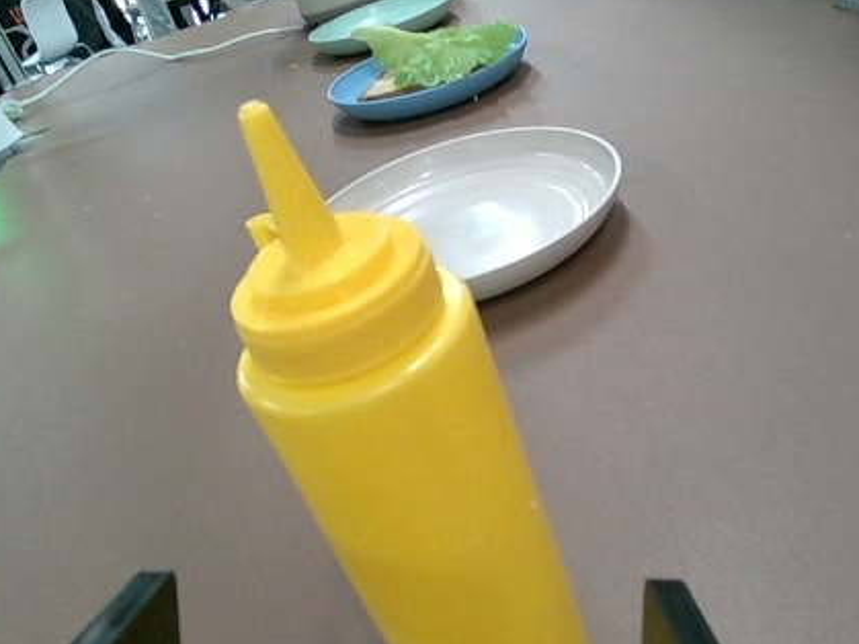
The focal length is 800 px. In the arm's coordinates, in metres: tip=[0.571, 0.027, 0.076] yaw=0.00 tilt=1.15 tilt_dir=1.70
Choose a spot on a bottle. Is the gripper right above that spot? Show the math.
Bottle: pixel (406, 491)
Where the gripper would land: (418, 596)
Gap right in the image ≈ 0.008 m
Gap up in the image ≈ -0.001 m
Image right, in the arm's axes = (cos(yaw), sin(yaw)) = (cos(0.00), sin(0.00)) = (1.000, 0.000)
Image up, in the arm's axes = (-sin(yaw), cos(yaw)) = (0.000, 1.000)
Move = gap right × image right + gap up × image up = 0.008 × (1.000, 0.000) + (-0.001) × (0.000, 1.000) = (0.008, -0.001) m
Target = tip + move = (0.571, 0.027) + (0.008, -0.001) = (0.579, 0.026) m
Distance to move = √(0.008² + (-0.001)²) = 0.008 m
Lined up (within 0.02 m)? 0.008 < 0.02, so yes
